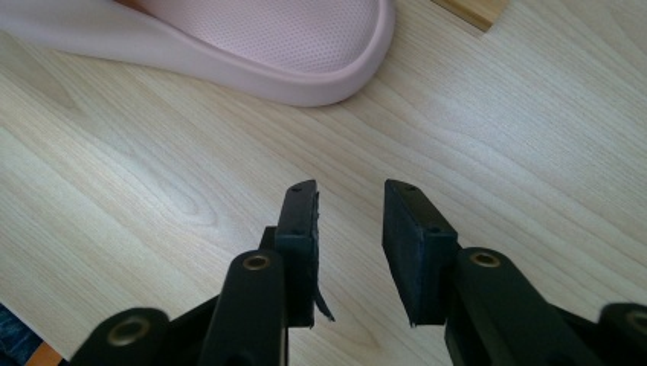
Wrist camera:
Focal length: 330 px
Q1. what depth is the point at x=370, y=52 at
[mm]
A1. 173 mm

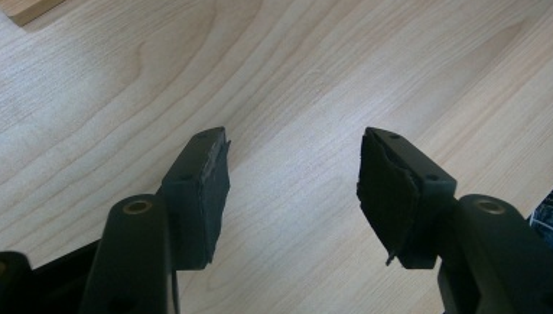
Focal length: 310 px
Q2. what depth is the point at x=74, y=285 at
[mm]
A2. 67 mm

